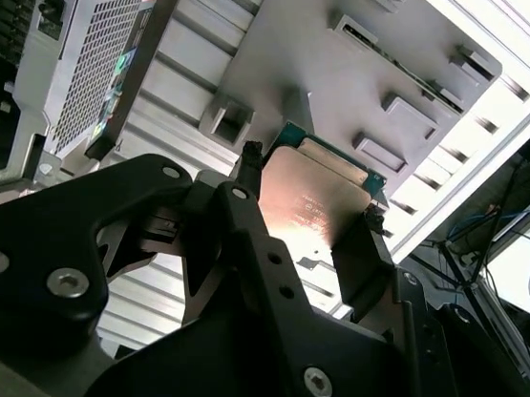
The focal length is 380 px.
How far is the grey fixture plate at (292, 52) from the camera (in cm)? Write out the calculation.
Actual span ~ 21.7 cm
Opposite edges: (248, 33), (458, 118)
Apparent span = sqrt((458 - 248)**2 + (118 - 33)**2) = 227 px
Distance from the camera = focal length * actual span / apparent span = 380 * 21.7 / 227 = 36.3 cm
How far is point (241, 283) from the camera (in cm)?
8.3
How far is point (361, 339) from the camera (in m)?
0.086
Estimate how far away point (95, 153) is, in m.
0.351
